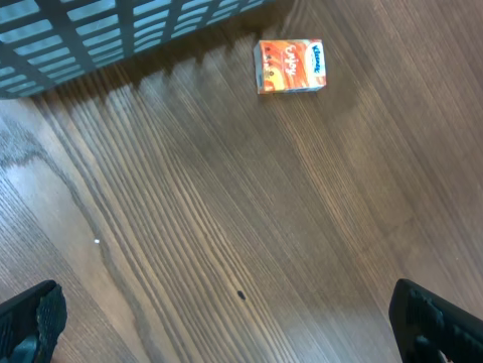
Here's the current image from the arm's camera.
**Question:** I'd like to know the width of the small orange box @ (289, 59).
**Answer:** 0.052 m

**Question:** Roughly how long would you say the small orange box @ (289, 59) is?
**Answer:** 0.075 m

